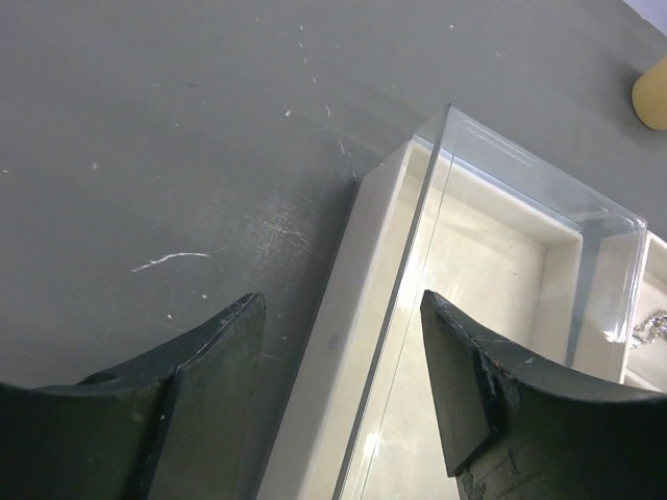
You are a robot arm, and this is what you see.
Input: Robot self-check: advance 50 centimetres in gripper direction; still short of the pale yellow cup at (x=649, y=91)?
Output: no
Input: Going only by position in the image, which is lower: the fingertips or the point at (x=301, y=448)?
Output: the point at (x=301, y=448)
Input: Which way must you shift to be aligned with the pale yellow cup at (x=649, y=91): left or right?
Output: right
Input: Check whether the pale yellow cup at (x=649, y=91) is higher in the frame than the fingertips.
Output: yes
